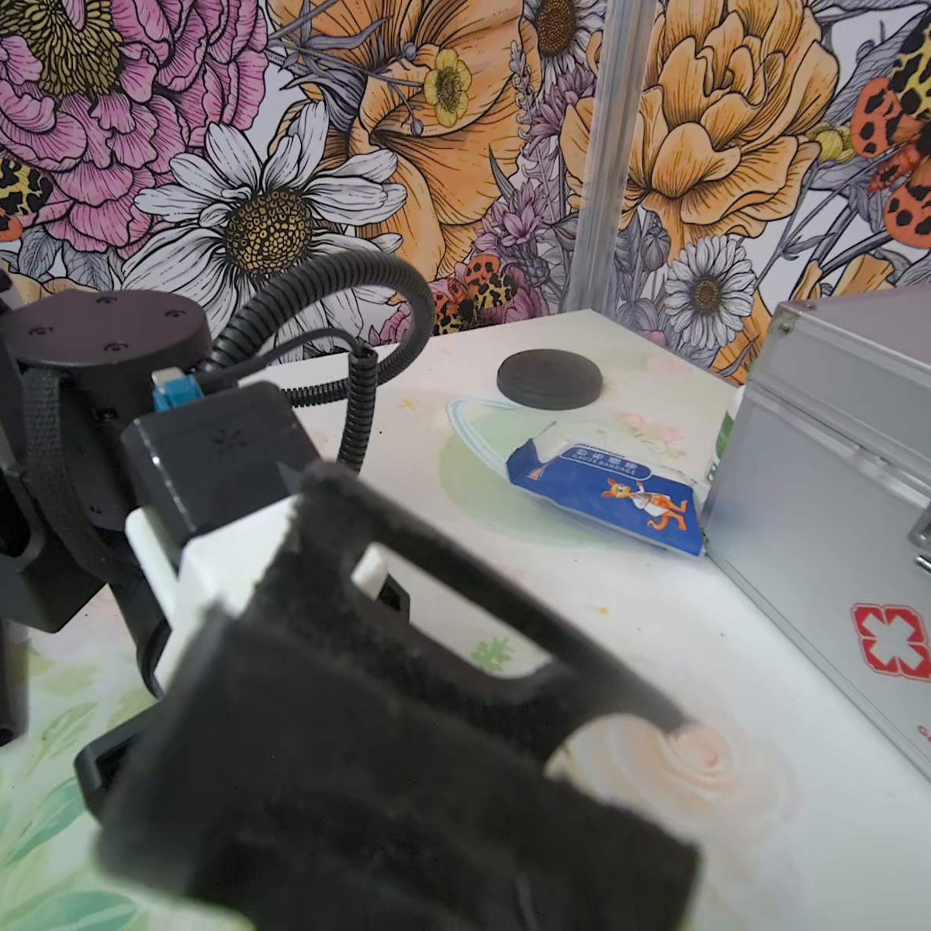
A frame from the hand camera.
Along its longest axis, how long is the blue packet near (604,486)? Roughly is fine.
13 centimetres

